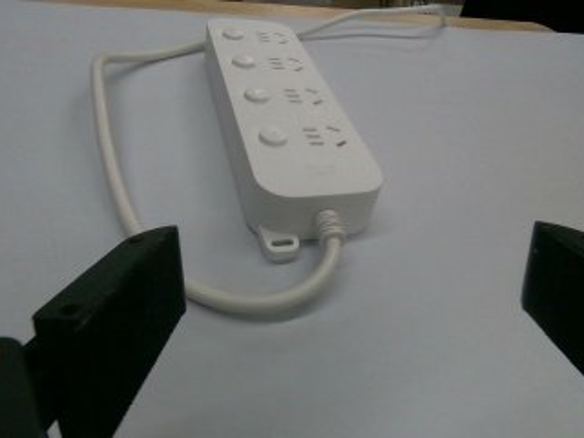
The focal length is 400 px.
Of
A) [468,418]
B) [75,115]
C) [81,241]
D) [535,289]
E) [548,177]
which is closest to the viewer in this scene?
[535,289]

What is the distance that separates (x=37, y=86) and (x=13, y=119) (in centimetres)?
3.8

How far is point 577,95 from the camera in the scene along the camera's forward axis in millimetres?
405

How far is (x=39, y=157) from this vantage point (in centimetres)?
21.6

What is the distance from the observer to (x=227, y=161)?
237mm

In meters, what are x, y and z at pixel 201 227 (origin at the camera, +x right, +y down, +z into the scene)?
(-0.045, 0.004, 0.200)

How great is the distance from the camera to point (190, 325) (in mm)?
163

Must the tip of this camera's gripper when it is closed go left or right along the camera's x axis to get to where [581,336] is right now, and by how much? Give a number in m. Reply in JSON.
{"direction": "right", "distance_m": 0.043}

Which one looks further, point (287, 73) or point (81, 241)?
point (287, 73)

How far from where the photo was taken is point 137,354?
0.079 meters

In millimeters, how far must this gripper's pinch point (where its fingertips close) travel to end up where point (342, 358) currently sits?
70

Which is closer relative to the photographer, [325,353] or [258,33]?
[325,353]

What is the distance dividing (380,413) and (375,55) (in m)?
0.339

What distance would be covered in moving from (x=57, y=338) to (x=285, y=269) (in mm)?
131

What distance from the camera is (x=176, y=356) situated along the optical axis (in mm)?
153

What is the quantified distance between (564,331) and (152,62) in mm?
310

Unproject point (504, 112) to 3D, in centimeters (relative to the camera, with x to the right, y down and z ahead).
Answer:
(19.3, -9.7, 34.9)

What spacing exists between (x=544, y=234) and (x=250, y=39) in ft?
0.851

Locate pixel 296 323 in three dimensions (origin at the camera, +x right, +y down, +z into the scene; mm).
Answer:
(2, 45, 170)

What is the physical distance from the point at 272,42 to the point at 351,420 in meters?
0.254

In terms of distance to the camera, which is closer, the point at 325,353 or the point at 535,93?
the point at 325,353

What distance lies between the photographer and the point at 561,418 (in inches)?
6.12

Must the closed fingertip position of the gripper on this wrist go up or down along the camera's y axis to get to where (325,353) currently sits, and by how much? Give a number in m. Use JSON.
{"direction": "down", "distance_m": 0.048}

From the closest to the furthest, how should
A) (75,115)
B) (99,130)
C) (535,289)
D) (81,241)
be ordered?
(535,289)
(81,241)
(99,130)
(75,115)

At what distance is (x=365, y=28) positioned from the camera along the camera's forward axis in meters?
0.436

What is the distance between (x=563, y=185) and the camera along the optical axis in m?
0.282

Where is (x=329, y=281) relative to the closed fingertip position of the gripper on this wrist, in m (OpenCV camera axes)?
(0.002, 0.022, 0.075)
